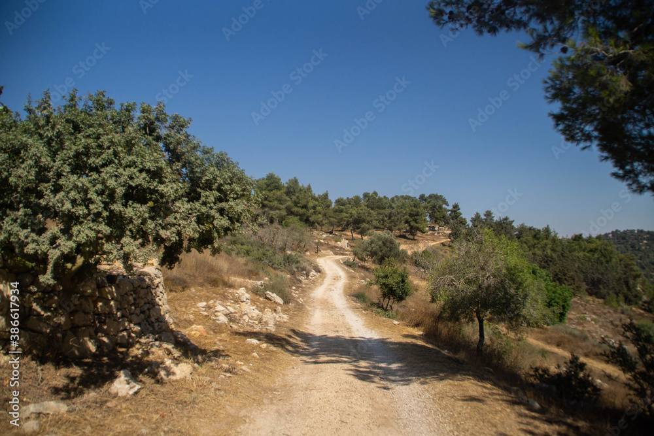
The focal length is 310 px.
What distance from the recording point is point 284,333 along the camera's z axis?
41.6 feet

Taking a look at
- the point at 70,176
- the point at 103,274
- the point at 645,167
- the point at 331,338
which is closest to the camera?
the point at 70,176

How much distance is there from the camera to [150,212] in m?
5.23

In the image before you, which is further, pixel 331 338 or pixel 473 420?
pixel 331 338

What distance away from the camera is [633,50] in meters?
4.95

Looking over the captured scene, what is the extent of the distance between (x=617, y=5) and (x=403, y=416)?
8406mm

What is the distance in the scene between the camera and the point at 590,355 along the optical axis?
18.1 metres

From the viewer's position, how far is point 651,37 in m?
5.11

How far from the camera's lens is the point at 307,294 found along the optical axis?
75.7 ft

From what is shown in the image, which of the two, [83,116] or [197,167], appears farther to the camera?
[197,167]

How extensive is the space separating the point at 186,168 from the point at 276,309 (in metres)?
10.9

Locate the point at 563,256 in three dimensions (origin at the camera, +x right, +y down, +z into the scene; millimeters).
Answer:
(35347, 5769, 47094)

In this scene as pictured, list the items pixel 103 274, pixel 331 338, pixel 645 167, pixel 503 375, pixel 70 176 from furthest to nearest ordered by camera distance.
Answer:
pixel 331 338 → pixel 503 375 → pixel 103 274 → pixel 645 167 → pixel 70 176

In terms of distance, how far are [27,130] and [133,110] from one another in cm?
160

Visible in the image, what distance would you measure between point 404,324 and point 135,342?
43.1 ft

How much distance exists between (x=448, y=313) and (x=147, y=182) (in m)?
12.0

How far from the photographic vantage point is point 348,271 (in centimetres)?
3934

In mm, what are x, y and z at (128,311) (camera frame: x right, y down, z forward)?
(-4797, 2260, 7613)

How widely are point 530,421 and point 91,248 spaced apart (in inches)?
309

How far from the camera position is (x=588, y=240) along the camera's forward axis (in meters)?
64.2

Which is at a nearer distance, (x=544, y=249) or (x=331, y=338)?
(x=331, y=338)

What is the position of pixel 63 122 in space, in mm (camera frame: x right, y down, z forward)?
(-4022, -1455, 4801)

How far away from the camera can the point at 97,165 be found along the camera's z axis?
4762mm
